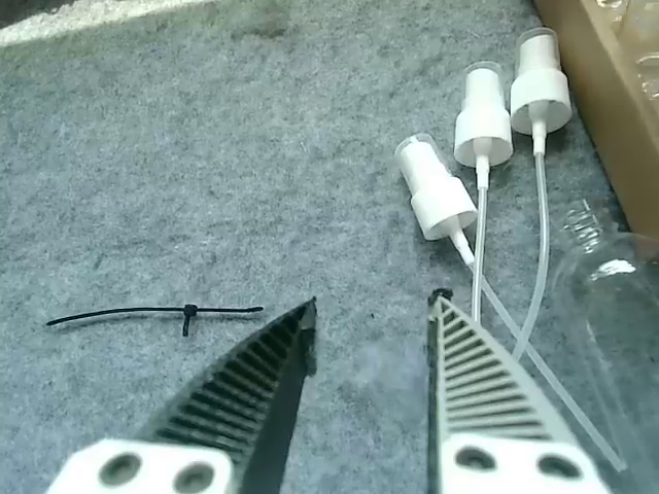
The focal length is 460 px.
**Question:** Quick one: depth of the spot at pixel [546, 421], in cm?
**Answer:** Approximately 8.5 cm

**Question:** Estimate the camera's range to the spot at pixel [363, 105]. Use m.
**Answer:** Approximately 0.225 m

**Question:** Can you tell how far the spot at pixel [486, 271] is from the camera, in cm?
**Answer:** Approximately 18.6 cm

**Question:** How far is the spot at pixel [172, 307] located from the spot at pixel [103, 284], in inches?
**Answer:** Approximately 1.6 in

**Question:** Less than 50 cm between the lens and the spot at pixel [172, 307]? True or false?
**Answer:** True

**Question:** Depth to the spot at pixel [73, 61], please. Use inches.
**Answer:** Approximately 11.2 in

